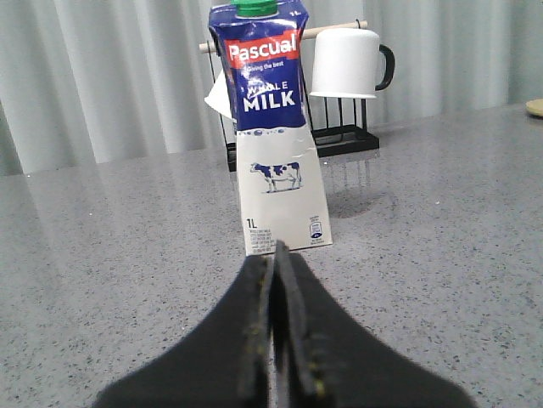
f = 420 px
The breadth of the cup seen at (345, 51) is about 0.09 m.
The cup seen at (345, 51) lies at roughly 0.54 m from the camera.
